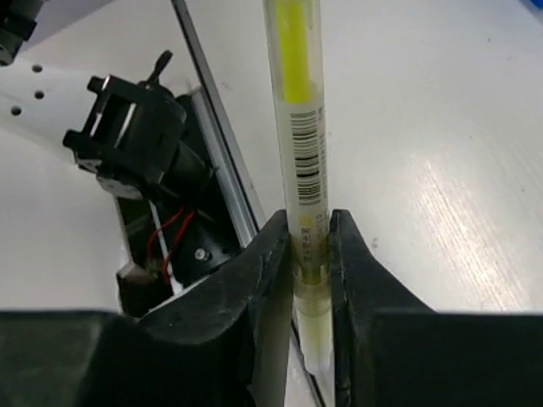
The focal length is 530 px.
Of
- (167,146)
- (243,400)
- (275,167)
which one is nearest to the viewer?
(243,400)

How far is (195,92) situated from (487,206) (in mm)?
326

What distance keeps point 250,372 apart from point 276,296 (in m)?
0.029

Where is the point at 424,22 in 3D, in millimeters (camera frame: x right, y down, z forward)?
(154, -182, 500)

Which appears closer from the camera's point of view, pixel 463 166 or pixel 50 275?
pixel 463 166

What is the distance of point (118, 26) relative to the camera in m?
0.651

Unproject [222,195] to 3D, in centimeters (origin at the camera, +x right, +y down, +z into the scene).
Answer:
(-4.6, -0.9, 51.5)

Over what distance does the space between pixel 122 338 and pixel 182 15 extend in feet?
2.109

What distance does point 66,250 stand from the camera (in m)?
0.570

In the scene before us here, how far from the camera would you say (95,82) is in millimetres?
403

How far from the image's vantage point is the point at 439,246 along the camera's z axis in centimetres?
42.5

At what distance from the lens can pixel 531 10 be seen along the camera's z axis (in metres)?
0.459

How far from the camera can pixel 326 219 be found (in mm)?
127

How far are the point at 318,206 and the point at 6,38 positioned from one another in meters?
0.186

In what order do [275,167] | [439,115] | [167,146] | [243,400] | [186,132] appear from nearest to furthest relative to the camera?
[243,400] < [167,146] < [439,115] < [275,167] < [186,132]

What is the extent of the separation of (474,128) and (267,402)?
1.329ft

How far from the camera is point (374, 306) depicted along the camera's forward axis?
0.082 metres

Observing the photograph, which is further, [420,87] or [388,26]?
[388,26]

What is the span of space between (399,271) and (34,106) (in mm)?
307

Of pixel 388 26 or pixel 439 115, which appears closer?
pixel 439 115

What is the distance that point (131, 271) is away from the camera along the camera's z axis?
20.88 inches

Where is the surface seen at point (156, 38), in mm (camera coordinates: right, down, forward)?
(-135, -195, 620)

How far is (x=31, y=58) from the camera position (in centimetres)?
69.0
